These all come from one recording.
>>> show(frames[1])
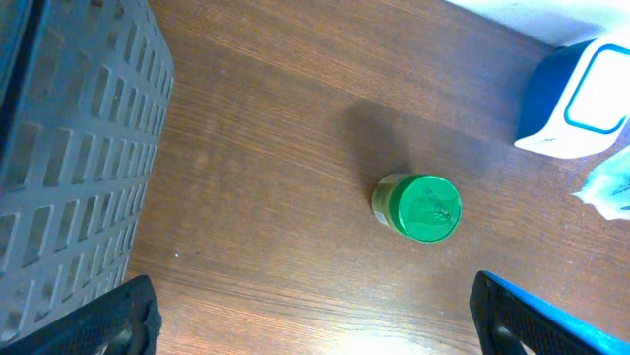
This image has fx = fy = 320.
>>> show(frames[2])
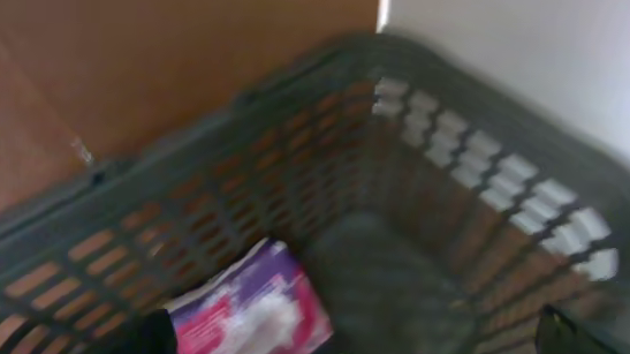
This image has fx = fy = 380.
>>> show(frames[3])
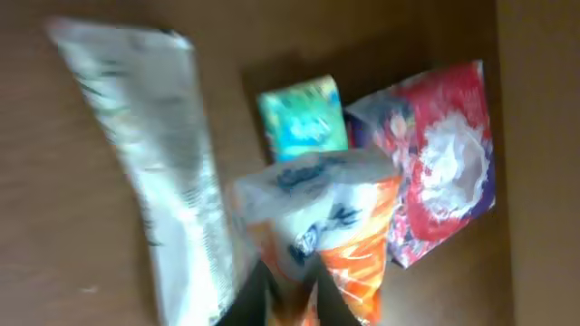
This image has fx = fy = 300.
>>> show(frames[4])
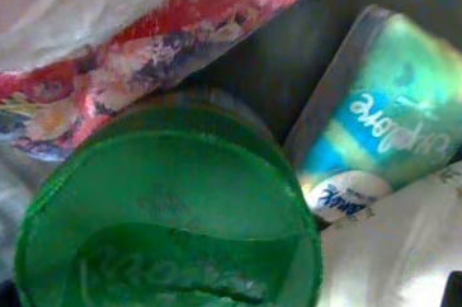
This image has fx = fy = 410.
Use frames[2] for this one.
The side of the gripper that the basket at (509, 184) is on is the right.
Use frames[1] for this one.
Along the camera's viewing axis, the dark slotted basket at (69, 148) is 6 in out.
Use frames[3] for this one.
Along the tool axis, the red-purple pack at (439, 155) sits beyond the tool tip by 4 in.
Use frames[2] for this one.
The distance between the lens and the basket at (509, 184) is 13 in.
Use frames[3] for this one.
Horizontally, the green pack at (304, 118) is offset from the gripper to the right.
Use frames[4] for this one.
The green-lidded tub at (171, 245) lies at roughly 3 in from the camera.
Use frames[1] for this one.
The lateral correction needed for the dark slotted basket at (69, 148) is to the left.
